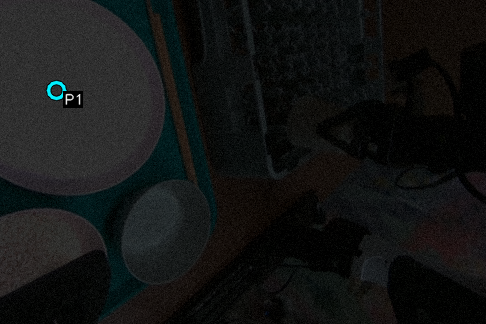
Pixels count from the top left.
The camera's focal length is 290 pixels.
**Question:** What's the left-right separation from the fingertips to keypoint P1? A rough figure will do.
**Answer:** Left 185 mm.

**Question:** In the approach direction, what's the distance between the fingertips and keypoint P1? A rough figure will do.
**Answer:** 207 mm.

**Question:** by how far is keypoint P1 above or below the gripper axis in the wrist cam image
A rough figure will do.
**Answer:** Up 13 mm.

